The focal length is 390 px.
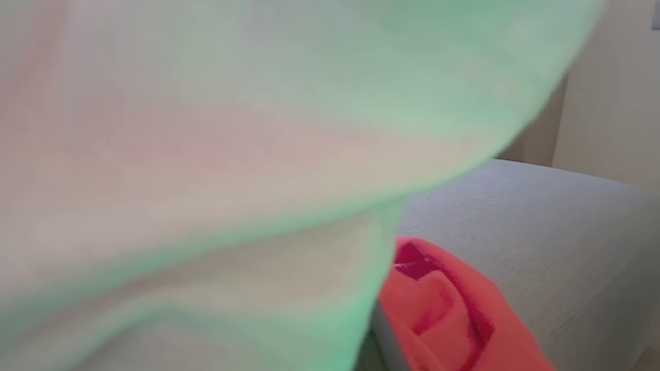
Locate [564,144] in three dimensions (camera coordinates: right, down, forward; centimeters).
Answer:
(75.1, -13.0, 131.9)

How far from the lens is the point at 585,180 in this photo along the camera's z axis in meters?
0.79

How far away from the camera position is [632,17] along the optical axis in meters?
1.12

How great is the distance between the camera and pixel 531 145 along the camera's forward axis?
1253 mm

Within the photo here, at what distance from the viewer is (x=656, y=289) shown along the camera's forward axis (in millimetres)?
564

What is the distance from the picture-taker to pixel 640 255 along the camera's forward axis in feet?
1.88

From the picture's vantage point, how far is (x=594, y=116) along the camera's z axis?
48.81 inches

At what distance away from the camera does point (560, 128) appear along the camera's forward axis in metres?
1.31

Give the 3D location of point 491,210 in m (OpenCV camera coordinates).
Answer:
(0.255, 0.041, 0.649)

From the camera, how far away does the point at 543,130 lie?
126.1 centimetres

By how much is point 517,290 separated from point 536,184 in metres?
0.37

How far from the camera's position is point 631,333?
1.675 ft

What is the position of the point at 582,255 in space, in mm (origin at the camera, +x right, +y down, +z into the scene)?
(326, 92, 537)
